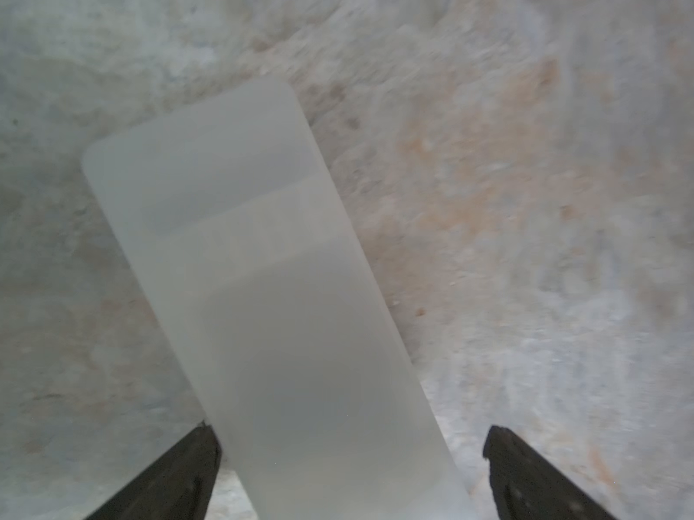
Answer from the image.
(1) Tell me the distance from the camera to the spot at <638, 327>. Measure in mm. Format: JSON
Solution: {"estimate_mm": 142}
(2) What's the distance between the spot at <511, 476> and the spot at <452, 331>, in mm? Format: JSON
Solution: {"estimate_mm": 57}
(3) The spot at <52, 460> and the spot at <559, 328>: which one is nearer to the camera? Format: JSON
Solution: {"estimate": "spot at <52, 460>"}
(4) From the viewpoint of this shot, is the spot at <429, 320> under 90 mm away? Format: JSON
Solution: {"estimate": false}
